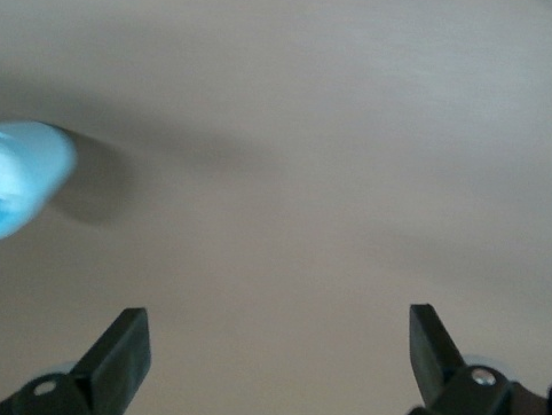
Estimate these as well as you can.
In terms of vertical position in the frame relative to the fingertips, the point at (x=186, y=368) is further down.
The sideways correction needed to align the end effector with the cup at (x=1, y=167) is 22.9 centimeters left.
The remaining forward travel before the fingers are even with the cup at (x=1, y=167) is 18.6 centimeters.
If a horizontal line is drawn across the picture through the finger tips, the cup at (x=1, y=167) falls above it.
